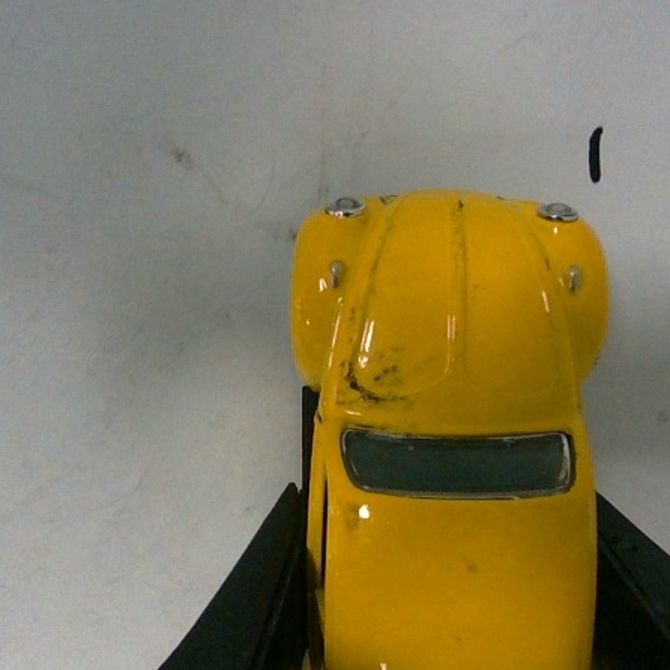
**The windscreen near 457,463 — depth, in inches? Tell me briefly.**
In this image, the depth of the windscreen near 457,463 is roughly 3.0 inches.

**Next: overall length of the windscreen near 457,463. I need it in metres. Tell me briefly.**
Measured end to end, the windscreen near 457,463 is approximately 0.029 metres.

